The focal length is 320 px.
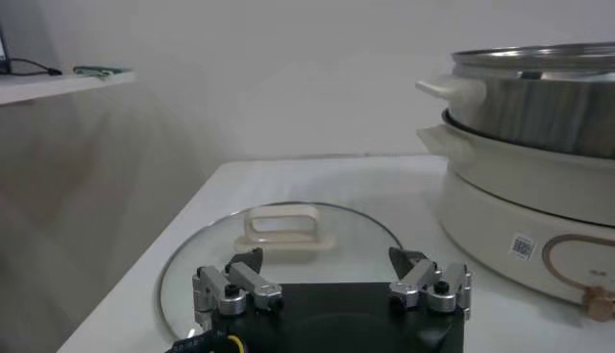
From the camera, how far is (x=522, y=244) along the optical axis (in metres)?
0.296

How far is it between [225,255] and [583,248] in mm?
363

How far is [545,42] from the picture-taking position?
60.1 cm

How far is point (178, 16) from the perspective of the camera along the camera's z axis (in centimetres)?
61.3

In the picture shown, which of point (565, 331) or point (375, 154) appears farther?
point (375, 154)

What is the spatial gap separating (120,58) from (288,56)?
1.149 ft

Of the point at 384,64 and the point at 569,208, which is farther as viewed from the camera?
the point at 384,64

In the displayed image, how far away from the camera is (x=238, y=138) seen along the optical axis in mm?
704

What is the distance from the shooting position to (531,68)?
0.249 meters

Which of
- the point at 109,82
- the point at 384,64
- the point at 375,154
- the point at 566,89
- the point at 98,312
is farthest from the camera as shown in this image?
the point at 375,154

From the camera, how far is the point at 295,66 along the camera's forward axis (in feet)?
2.096

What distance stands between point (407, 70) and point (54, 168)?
84.1 cm

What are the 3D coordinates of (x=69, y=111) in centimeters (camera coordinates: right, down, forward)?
(-53.6, -15.1, 69.4)

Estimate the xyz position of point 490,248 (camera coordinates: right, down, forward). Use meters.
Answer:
(0.187, 0.072, 0.326)

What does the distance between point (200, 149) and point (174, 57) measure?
19.8 cm

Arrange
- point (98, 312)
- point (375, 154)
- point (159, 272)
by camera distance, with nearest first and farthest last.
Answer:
point (98, 312)
point (159, 272)
point (375, 154)

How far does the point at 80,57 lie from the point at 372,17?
60.1 centimetres

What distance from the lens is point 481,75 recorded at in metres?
0.291

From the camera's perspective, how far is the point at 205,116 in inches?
27.07

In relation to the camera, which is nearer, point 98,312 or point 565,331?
point 565,331

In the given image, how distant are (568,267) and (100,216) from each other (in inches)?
36.41

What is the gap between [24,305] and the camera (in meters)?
0.929

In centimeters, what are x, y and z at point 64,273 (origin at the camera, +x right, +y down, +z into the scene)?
(-69.0, 26.5, 87.6)
